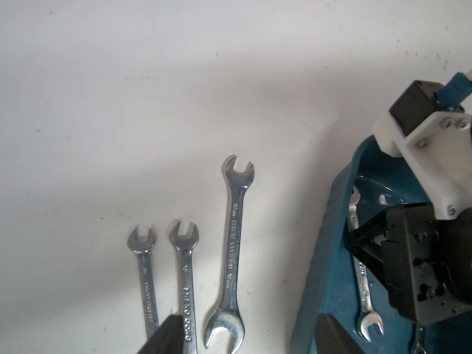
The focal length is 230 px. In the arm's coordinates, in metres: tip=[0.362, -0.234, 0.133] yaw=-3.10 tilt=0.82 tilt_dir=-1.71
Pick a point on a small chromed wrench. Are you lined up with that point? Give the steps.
Small chromed wrench: at (224, 319)
Where the gripper would land if lowered straight down: (227, 299)
Gap right in the picture: about -0.002 m
Gap up in the picture: about -0.015 m
Picture right, in the arm's axes = (cos(yaw), sin(yaw)) = (cos(-3.10), sin(-3.10)) = (-0.999, -0.042)
Picture up, in the arm's axes = (-sin(yaw), cos(yaw)) = (0.042, -0.999)
Move = gap right * picture right + gap up * picture up = -0.002 * (-0.999, -0.042) + (-0.015) * (0.042, -0.999) = (0.001, 0.015) m
Goal = tip + move = (0.362, -0.234) + (0.001, 0.015) = (0.363, -0.219) m
Distance to move = sqrt(0.001^2 + 0.015^2) = 0.015 m
Lined up (within 0.02 m)? 0.015 < 0.02, so yes
